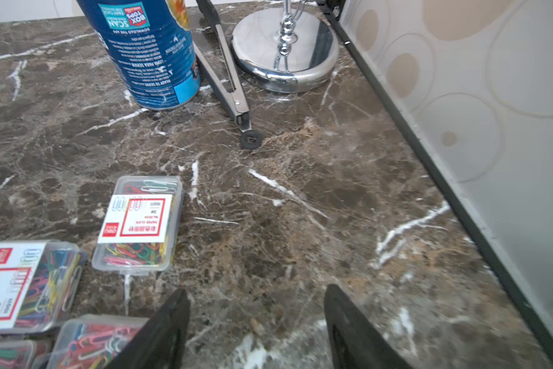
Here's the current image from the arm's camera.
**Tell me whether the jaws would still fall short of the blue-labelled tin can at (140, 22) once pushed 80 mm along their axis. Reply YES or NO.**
YES

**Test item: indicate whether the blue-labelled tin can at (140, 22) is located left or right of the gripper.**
Left

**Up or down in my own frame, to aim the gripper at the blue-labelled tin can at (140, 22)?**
Up

